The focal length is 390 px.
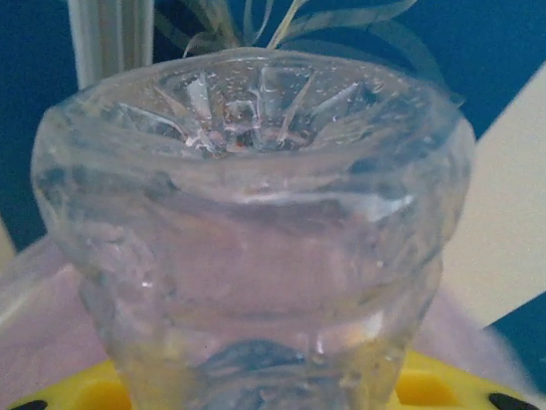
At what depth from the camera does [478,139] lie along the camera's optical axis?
263 mm

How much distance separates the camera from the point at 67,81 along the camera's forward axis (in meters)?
0.277

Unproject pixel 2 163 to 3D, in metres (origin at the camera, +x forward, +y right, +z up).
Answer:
(0.257, -0.184, 0.028)

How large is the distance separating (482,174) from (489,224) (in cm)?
4.8

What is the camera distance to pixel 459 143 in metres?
0.266

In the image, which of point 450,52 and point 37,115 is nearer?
point 450,52

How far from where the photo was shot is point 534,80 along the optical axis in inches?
8.97

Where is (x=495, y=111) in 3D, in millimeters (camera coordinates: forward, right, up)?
(247, 138, 58)

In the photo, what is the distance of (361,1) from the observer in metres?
0.233

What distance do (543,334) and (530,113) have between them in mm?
226

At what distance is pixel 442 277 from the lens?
14.01 inches

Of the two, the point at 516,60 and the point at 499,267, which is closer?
the point at 516,60

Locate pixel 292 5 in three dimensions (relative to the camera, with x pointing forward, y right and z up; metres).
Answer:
(0.248, 0.012, 0.126)

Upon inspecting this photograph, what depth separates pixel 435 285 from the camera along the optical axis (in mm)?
344

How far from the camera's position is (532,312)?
345mm

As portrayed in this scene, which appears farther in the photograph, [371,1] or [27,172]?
[27,172]

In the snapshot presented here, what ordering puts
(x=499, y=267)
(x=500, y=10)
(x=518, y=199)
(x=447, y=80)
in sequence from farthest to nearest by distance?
(x=499, y=267), (x=518, y=199), (x=447, y=80), (x=500, y=10)

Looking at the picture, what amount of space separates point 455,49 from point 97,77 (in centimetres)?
25.0

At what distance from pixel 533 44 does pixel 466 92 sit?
40 millimetres

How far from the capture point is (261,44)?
0.273 meters

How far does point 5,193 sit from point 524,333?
454 millimetres

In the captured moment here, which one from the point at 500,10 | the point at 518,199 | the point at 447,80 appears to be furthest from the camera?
the point at 518,199

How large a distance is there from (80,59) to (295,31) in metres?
0.155
